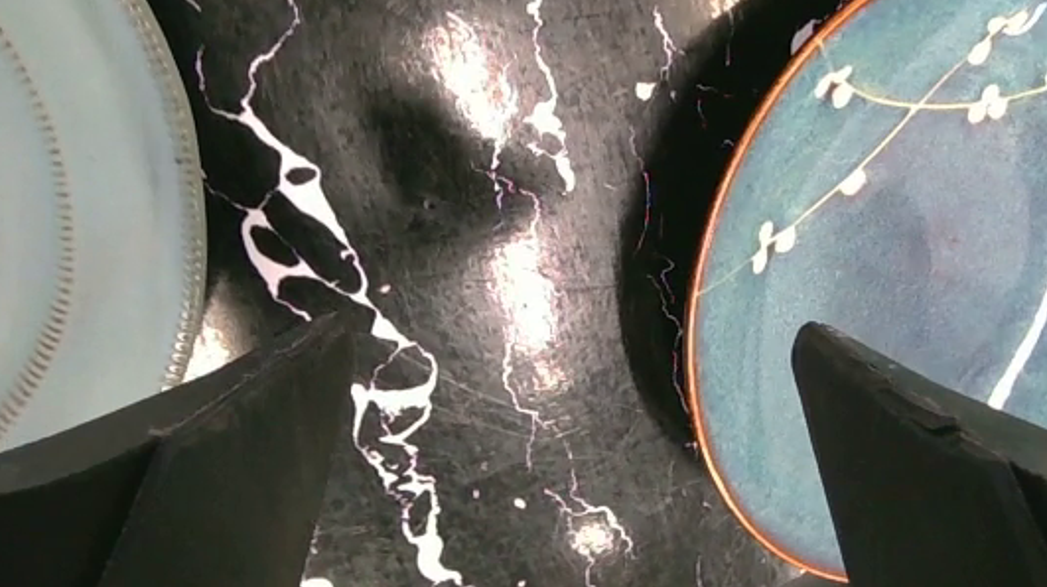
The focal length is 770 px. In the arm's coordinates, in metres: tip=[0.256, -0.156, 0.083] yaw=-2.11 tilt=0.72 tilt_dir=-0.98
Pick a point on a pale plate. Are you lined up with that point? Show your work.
Pale plate: pixel (75, 164)
Where the gripper would land if lowered vertically: (482, 251)
Offset right in the image ≈ -0.095 m
Offset up in the image ≈ 0.028 m
Image right, in the arm's axes = (cos(yaw), sin(yaw)) = (cos(-2.11), sin(-2.11)) = (-0.513, -0.858)
Image up, in the arm's axes = (-sin(yaw), cos(yaw)) = (0.858, -0.513)
Move = offset right × image right + offset up × image up = -0.095 × (-0.513, -0.858) + 0.028 × (0.858, -0.513) = (0.073, 0.067) m
Target = tip + move = (0.256, -0.156) + (0.073, 0.067) = (0.329, -0.089) m
Length of the move = √(0.073² + 0.067²) = 0.099 m
Lined up (within 0.02 m)? 0.099 ≥ 0.02, so no
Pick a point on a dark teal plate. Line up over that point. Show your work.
Dark teal plate: pixel (965, 184)
Where the gripper would land if lowered vertically: (482, 251)
Offset right in the image ≈ 0.170 m
Offset up in the image ≈ 0.014 m
Image right, in the arm's axes = (cos(yaw), sin(yaw)) = (cos(-2.11), sin(-2.11)) = (-0.513, -0.858)
Image up, in the arm's axes = (-sin(yaw), cos(yaw)) = (0.858, -0.513)
Move = offset right × image right + offset up × image up = 0.170 × (-0.513, -0.858) + 0.014 × (0.858, -0.513) = (-0.075, -0.153) m
Target = tip + move = (0.256, -0.156) + (-0.075, -0.153) = (0.181, -0.309) m
Length of the move = √((-0.075)² + (-0.153)²) = 0.170 m
Lined up before the move (within 0.02 m)? 0.170 ≥ 0.02, so no
